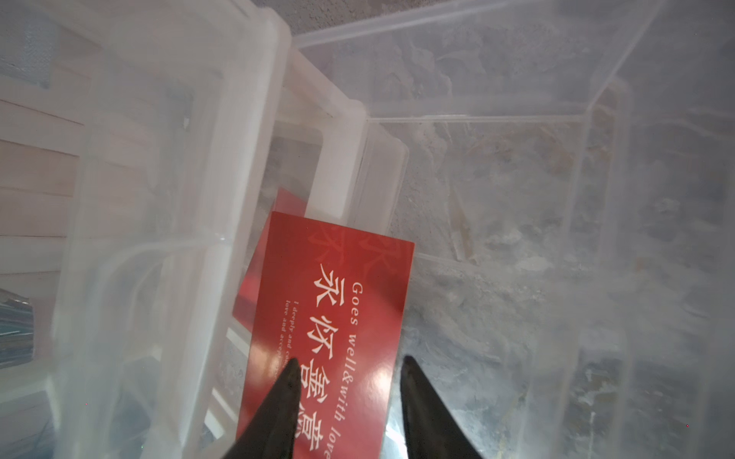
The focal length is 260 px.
1. fingertips to the card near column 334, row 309 under 6.5cm?
yep
